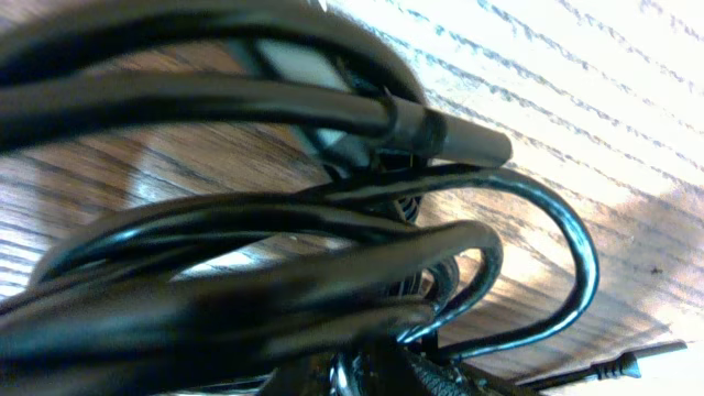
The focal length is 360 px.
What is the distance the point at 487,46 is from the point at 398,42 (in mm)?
20

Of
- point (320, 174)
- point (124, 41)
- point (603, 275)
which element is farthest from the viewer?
point (603, 275)

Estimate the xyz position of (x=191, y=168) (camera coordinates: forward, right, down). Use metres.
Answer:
(0.075, -0.034, -0.006)

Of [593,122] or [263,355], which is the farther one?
[593,122]

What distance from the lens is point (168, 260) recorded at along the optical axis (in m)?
0.067

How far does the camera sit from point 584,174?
99mm

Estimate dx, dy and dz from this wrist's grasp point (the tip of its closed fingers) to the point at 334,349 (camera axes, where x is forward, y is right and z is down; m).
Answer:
(-0.027, -0.003, -0.005)

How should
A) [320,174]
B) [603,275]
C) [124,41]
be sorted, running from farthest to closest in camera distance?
1. [603,275]
2. [320,174]
3. [124,41]

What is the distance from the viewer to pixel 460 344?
0.398 feet

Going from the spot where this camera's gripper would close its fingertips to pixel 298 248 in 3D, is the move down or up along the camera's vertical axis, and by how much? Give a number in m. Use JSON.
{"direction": "up", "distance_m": 0.021}

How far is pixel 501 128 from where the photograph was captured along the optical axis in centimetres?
8.6

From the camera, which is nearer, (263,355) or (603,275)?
(263,355)

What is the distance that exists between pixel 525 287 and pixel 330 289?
0.276 feet

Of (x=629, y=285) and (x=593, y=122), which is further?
(x=629, y=285)

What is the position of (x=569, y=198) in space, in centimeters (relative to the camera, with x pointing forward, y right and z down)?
(10.2, 6.2, 0.0)

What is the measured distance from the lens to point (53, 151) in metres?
0.067

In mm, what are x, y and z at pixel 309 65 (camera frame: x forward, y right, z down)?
(63, -8, -24)

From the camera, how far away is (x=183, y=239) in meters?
0.064

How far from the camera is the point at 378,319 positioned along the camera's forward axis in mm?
72

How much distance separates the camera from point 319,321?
0.064 metres

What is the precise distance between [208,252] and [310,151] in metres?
0.028

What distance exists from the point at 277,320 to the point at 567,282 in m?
0.105

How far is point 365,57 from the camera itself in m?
0.067

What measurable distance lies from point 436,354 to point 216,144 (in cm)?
9.1

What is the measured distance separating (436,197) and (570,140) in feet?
0.126

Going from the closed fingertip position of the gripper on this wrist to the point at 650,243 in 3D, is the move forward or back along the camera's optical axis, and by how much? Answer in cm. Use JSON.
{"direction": "forward", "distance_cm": 2.6}

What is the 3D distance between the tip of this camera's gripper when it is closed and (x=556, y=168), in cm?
7.0
